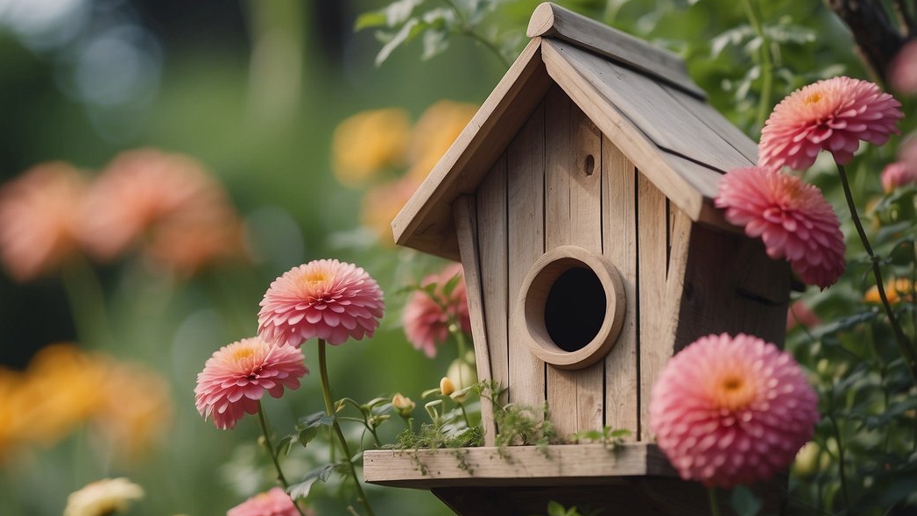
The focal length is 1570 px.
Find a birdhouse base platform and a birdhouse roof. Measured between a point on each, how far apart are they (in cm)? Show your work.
Birdhouse base platform: pixel (590, 487), depth: about 72.0 cm
Birdhouse roof: pixel (610, 102), depth: about 69.4 cm
Gap across the image: about 17.3 cm
Depth gap = 72.0 - 69.4 = 2.6 cm
Straight-line distance = sqrt(gap across the image^2 + depth gap^2) = sqrt(17.3^2 + 2.6^2) = 17.5 cm
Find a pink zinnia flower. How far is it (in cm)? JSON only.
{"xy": [732, 410], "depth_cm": 59.5}
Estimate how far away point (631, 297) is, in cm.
69.7
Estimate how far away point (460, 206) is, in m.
0.77
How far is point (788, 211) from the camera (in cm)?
65.0
